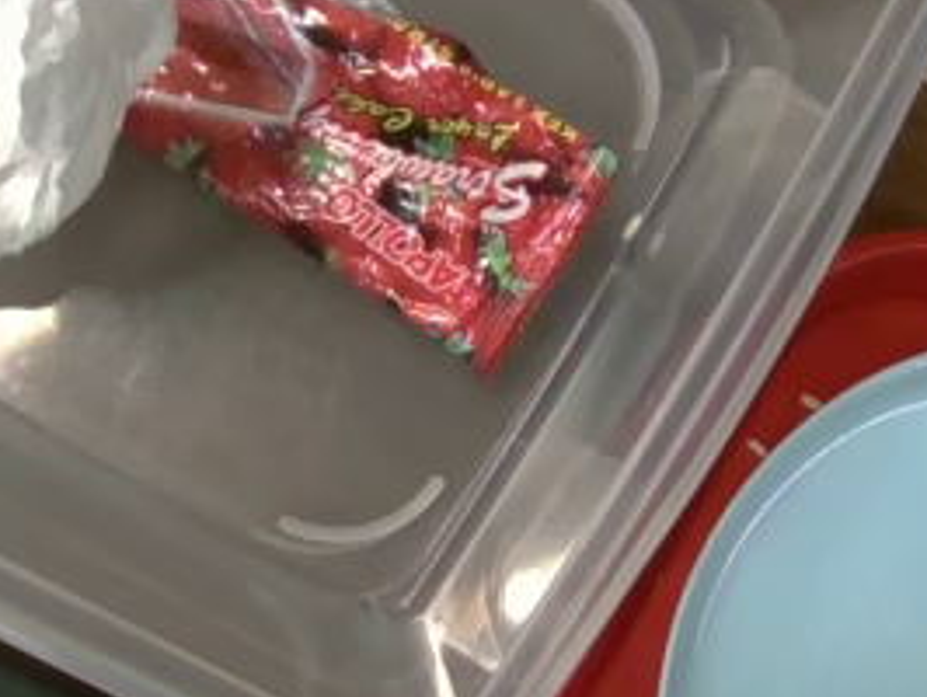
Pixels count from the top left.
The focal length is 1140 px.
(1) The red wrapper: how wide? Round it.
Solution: 2 inches
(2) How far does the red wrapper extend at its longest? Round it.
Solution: 4 inches
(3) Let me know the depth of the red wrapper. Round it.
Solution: 9 inches
